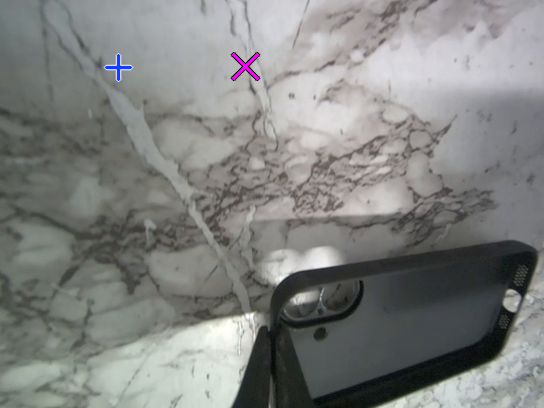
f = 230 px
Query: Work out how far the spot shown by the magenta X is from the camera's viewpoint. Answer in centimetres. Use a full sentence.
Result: Measured from the camera, the spot shown by the magenta X is 8.9 cm away.
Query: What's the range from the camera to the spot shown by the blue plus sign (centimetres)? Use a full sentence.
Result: The z-distance from the camera to the spot shown by the blue plus sign is 8.0 cm.
